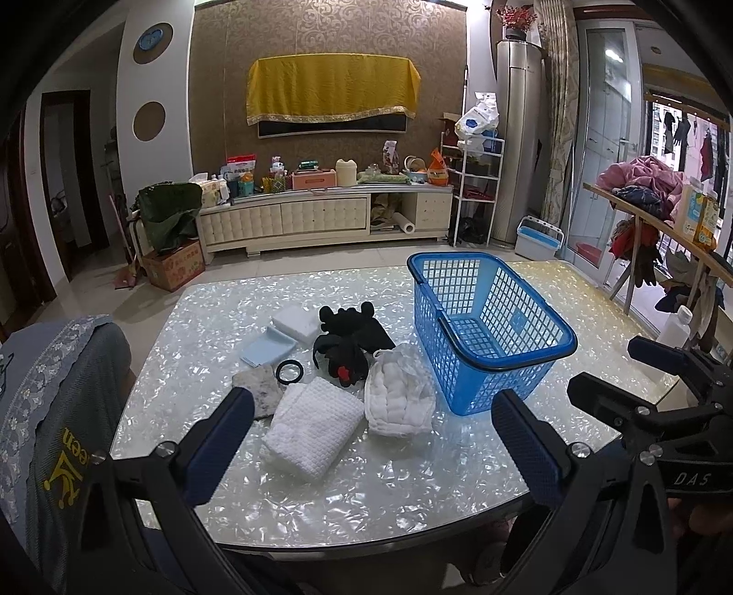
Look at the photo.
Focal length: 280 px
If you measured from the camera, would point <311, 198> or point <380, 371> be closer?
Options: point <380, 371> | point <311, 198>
point <380, 371>
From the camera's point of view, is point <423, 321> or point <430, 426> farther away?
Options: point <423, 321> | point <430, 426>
point <423, 321>
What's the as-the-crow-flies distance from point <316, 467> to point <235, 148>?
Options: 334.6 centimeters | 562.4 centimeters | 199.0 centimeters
199.0 centimeters
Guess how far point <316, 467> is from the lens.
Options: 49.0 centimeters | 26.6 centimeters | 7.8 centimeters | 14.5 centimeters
26.6 centimeters
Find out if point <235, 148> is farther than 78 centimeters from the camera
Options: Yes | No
Yes
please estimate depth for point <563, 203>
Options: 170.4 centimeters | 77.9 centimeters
170.4 centimeters
